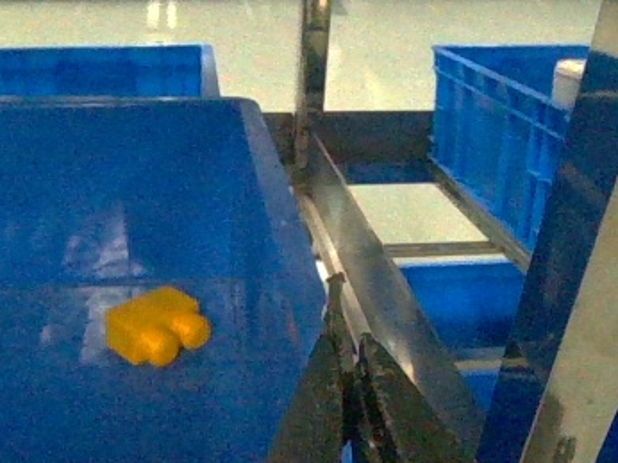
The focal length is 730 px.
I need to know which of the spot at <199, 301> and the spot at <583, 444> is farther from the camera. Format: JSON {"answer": "spot at <199, 301>"}
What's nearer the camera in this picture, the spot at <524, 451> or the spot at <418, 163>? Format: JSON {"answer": "spot at <524, 451>"}
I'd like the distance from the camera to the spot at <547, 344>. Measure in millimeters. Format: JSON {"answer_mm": 296}
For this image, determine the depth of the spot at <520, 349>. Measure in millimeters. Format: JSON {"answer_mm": 317}
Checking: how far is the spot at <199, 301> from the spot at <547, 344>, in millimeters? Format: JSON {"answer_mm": 371}
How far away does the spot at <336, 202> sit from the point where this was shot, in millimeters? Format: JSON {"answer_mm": 881}
